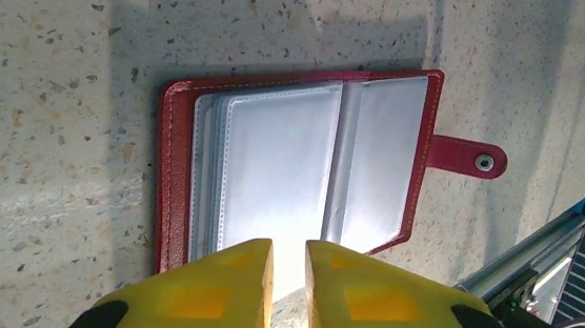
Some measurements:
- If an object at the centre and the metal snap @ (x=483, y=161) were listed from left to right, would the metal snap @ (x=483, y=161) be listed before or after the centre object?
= after
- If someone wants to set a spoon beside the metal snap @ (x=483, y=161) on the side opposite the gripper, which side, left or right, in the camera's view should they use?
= right
